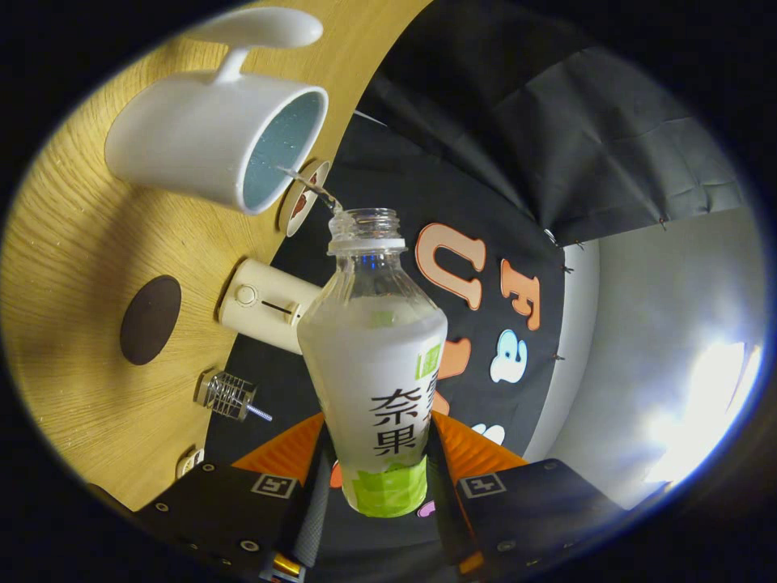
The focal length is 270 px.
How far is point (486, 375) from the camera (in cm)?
87.6
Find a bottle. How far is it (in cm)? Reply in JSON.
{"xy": [372, 325], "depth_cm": 8.3}
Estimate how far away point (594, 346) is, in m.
1.913
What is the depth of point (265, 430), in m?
0.553
